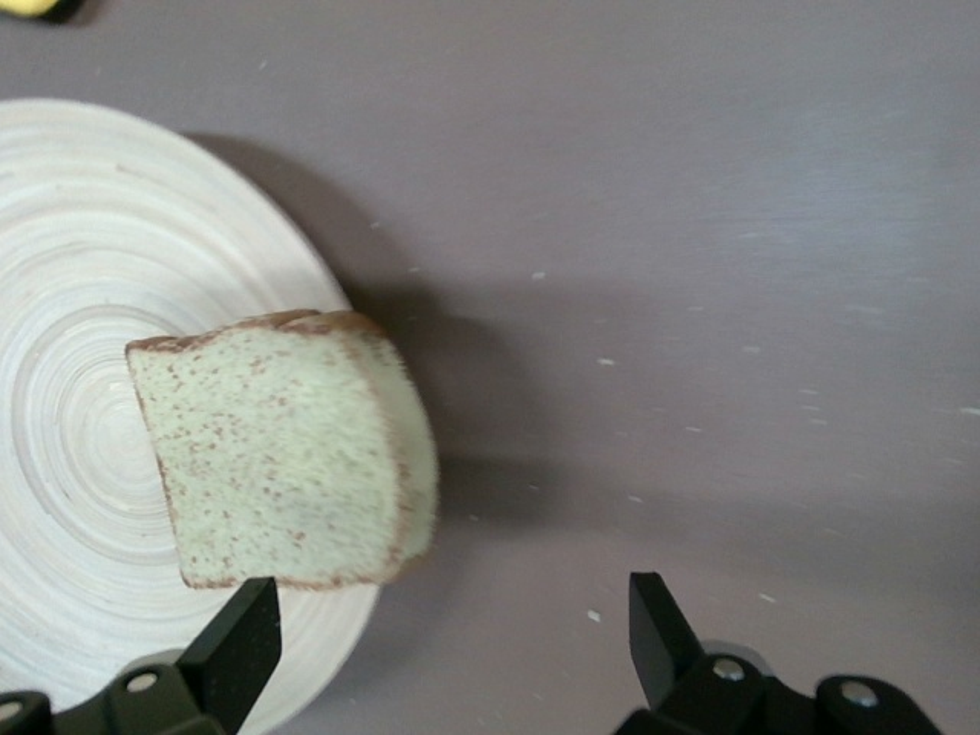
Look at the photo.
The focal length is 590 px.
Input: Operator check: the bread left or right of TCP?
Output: left
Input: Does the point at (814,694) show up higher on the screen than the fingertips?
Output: no
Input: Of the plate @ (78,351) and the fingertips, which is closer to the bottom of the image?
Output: the fingertips
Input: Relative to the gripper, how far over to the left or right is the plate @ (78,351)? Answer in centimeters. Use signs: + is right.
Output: -19.3
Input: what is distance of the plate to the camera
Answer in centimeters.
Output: 29.0
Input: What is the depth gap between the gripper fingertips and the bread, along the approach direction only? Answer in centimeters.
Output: 6.4
